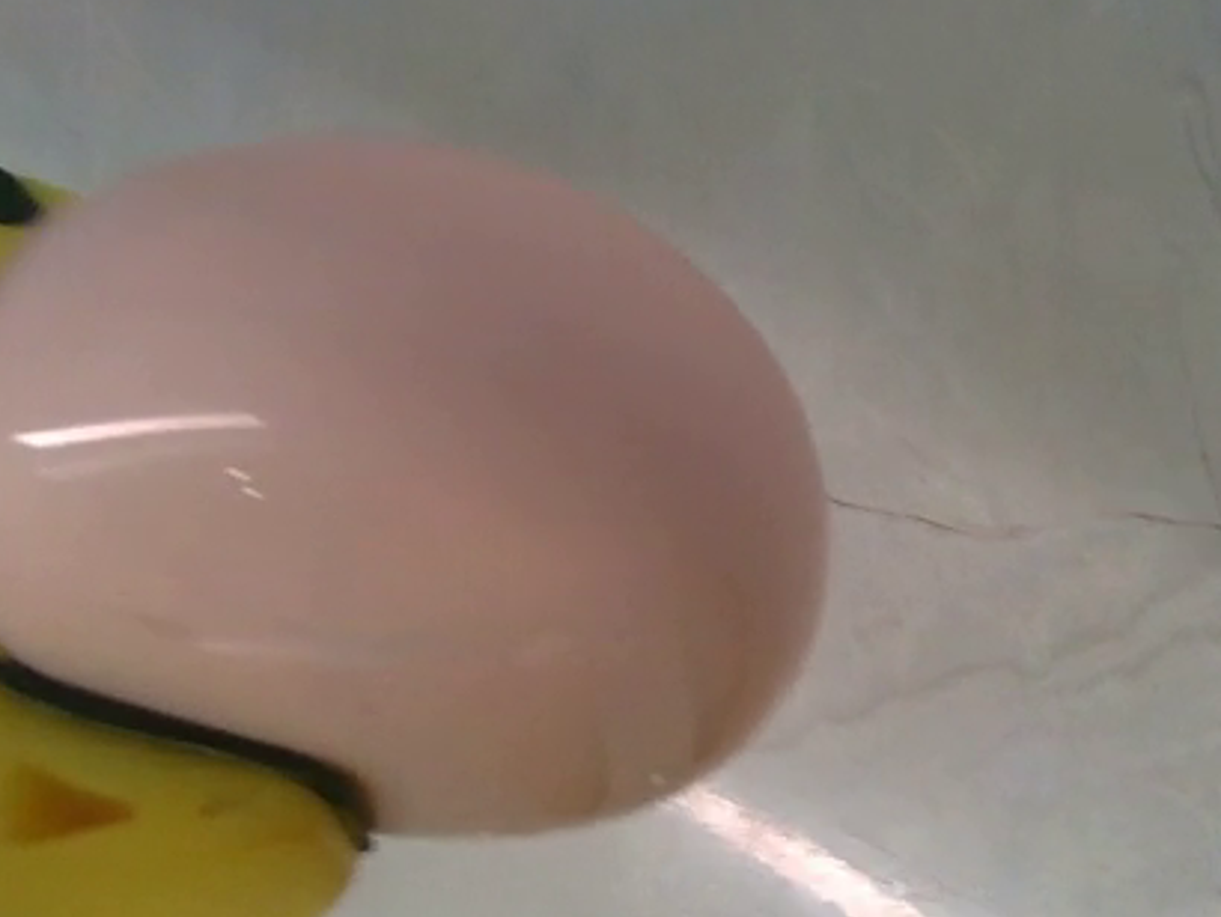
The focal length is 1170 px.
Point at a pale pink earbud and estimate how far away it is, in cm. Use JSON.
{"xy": [355, 454], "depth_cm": 5.5}
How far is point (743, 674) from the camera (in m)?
0.066
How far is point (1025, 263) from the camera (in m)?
0.154
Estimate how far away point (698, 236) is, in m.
0.182
